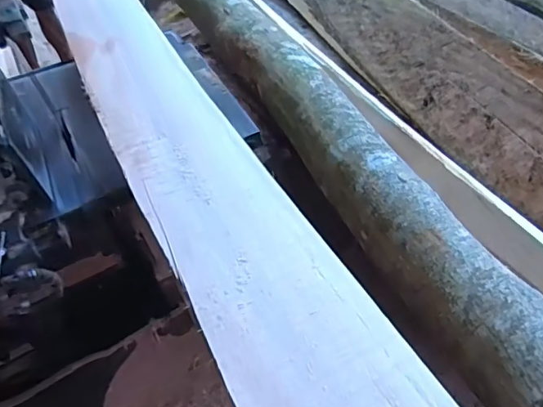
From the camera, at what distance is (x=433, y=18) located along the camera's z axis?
1247mm

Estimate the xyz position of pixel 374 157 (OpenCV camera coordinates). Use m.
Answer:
(0.214, -0.095, 0.944)

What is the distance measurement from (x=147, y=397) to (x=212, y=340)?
0.863 meters

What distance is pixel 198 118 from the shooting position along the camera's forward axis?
1134mm

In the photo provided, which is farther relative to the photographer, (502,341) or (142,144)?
(142,144)

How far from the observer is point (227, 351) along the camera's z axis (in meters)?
0.705

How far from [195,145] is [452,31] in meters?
0.742

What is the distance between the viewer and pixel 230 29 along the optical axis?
1350mm

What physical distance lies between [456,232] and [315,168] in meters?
0.369

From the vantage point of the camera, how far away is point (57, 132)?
4.212ft

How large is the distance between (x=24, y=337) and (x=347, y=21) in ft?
4.515

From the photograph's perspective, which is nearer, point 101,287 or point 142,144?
point 142,144

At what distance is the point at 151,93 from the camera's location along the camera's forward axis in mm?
1264

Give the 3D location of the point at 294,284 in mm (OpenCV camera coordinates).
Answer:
(41, 131, 774)

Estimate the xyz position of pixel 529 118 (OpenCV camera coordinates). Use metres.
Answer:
(0.583, -0.193, 0.991)

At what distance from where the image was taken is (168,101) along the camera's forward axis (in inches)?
48.11

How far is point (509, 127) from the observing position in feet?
3.333

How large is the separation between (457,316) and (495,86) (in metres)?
0.622

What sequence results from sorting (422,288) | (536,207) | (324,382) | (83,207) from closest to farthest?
(324,382) → (422,288) → (536,207) → (83,207)

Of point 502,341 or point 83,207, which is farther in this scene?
point 83,207

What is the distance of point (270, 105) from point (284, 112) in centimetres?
8.9

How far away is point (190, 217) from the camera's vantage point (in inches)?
35.87

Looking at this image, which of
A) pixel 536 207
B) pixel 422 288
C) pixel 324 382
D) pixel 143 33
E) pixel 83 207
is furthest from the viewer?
pixel 143 33
